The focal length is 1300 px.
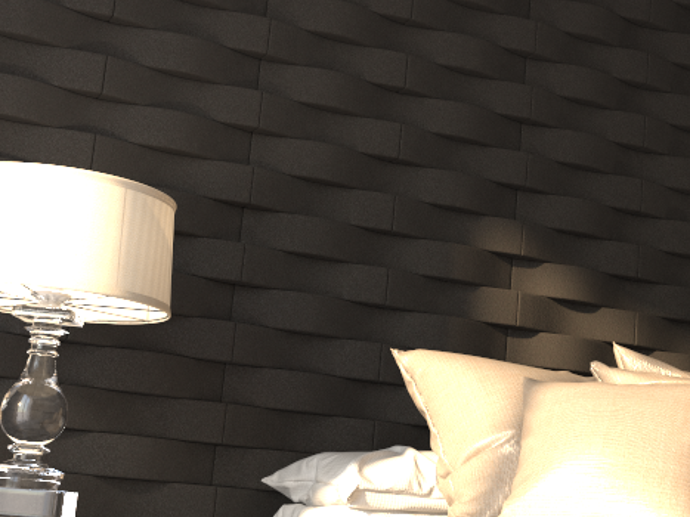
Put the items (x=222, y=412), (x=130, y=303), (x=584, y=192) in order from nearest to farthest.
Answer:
(x=130, y=303) → (x=222, y=412) → (x=584, y=192)

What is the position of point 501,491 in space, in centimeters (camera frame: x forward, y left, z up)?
(265, -32, -47)

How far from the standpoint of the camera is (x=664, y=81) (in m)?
3.90

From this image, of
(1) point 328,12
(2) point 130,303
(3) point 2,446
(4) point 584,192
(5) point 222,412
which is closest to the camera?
(2) point 130,303

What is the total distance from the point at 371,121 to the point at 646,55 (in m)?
0.96

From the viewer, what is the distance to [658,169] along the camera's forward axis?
3864mm

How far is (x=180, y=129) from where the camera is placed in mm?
3239

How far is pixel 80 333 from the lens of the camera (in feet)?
10.1

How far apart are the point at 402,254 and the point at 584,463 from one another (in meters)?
1.16

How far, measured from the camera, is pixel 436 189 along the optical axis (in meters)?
3.53

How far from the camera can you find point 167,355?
3155mm

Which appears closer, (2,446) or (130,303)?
(130,303)

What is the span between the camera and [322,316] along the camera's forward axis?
3.33m

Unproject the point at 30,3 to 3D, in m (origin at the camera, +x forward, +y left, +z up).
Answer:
(3.13, 0.74, 0.60)

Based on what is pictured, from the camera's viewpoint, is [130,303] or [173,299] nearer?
[130,303]

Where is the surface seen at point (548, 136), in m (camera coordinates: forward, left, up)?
(3.72, -0.59, 0.35)

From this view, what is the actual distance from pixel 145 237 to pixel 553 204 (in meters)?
1.54

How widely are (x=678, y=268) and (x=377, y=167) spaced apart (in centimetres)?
102

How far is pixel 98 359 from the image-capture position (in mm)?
3110

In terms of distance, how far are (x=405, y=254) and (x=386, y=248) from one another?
5cm

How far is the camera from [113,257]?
2.43 m

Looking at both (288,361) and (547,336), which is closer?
(288,361)

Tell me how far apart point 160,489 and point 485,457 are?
845mm
